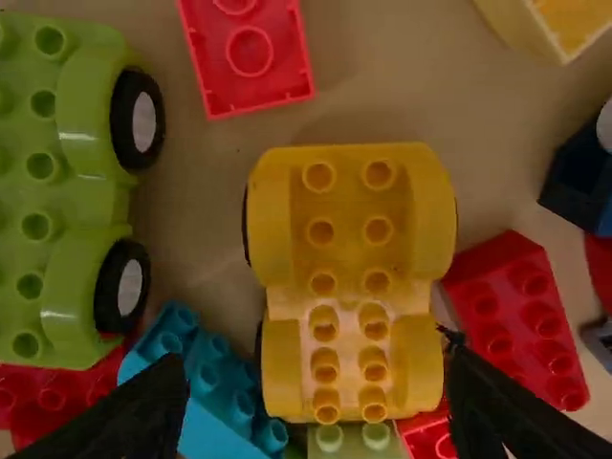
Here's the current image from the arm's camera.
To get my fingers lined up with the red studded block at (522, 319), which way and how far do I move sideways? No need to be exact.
Right: 7 centimetres.
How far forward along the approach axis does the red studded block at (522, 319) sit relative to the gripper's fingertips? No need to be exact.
Roughly 3 centimetres.
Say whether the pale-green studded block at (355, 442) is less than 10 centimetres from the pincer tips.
Yep.
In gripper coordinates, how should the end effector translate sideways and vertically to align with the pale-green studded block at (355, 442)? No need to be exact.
Right: 1 centimetre / down: 5 centimetres.
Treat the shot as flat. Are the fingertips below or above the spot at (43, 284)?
The fingertips appear below the spot at (43, 284) in the shot.
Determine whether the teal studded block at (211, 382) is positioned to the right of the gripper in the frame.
Nope.
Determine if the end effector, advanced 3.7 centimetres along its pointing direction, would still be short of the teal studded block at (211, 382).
Nope.
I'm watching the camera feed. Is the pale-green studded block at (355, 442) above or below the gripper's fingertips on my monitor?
In the image, the pale-green studded block at (355, 442) is below the gripper's fingertips.
